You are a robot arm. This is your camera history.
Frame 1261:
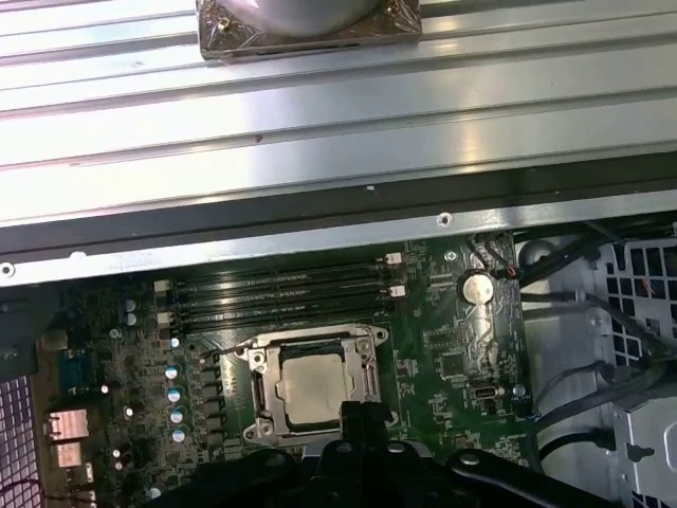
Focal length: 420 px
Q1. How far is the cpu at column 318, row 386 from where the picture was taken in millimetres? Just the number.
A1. 273

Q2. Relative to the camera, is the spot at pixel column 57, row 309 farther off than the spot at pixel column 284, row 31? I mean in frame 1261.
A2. No.

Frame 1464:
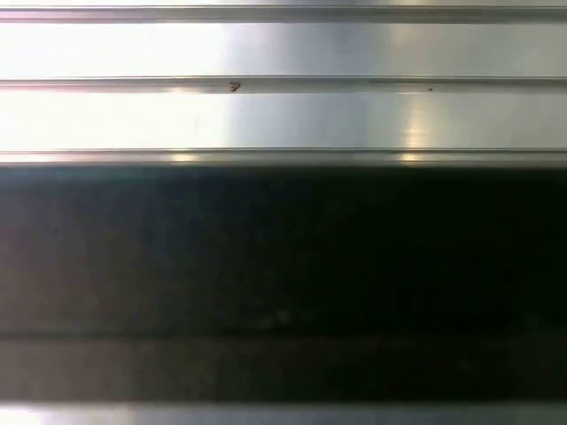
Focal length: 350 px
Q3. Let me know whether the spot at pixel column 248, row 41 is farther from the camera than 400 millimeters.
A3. No.

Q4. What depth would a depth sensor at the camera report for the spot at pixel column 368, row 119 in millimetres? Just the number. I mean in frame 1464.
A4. 199

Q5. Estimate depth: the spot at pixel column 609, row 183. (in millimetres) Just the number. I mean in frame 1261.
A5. 132

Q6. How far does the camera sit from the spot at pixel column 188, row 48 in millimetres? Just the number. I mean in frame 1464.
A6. 197

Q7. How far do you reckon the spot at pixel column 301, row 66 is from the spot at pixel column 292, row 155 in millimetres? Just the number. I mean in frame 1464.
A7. 50

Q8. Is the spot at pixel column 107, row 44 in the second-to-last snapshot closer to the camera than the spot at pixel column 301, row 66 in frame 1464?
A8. No.

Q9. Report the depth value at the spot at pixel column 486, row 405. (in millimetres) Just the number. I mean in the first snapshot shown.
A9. 280

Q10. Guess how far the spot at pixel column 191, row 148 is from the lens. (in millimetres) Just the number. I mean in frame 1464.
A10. 199

